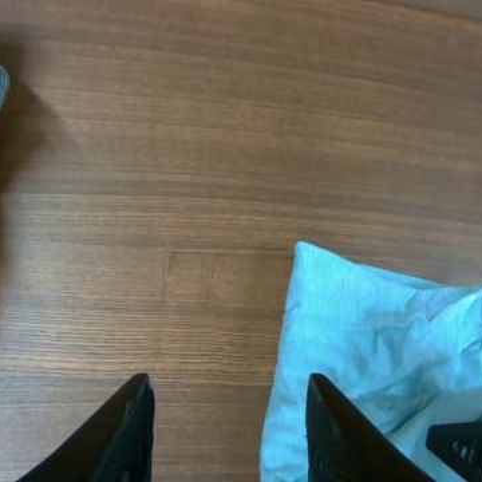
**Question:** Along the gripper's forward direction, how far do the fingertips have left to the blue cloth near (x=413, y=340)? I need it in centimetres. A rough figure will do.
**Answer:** 19

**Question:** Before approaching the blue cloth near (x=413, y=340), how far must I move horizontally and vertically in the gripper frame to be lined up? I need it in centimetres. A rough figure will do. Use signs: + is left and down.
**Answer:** -14, 14

